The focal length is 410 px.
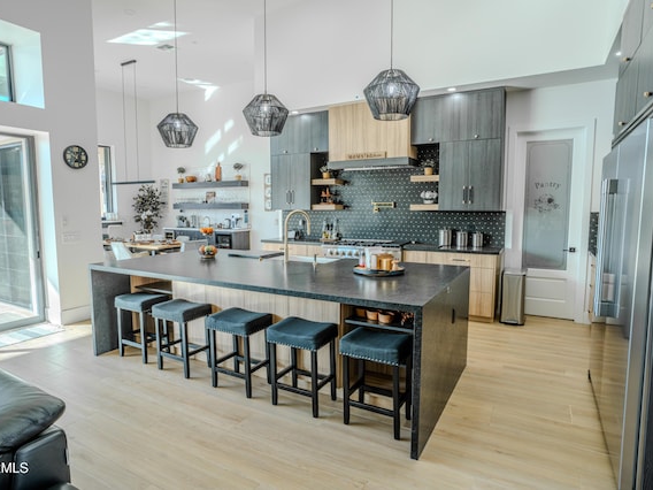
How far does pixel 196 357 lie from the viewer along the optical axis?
3.82 m

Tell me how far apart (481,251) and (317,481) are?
3.64 meters

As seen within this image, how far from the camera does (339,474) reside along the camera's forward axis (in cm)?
222

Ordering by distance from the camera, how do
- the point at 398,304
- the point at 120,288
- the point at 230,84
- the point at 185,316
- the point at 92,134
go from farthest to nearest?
the point at 230,84, the point at 92,134, the point at 120,288, the point at 185,316, the point at 398,304

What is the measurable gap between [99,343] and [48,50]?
3.39 m

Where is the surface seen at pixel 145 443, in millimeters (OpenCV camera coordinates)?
(-1109, 1214, 2489)

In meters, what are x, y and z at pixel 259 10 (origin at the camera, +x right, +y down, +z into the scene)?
(-0.91, -3.16, 5.53)

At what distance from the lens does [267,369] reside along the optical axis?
10.7 feet

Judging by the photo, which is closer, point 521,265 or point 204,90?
point 521,265

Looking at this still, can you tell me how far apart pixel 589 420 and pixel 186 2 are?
5.83 metres

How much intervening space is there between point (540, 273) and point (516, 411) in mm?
2844

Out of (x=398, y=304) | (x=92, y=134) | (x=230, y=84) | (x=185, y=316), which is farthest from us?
(x=230, y=84)

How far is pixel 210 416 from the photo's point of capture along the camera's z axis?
9.14 feet

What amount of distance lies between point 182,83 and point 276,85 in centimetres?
329

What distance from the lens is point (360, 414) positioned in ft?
9.31

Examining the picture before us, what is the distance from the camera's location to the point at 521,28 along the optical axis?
447 centimetres

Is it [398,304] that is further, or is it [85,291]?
[85,291]

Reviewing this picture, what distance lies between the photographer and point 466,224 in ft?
18.2

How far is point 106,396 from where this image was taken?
3.09 m

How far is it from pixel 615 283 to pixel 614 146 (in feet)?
3.92

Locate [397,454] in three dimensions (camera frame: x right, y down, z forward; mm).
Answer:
(408, 1214, 2395)

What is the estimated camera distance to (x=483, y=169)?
5068 mm

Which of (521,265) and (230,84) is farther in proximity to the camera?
(230,84)
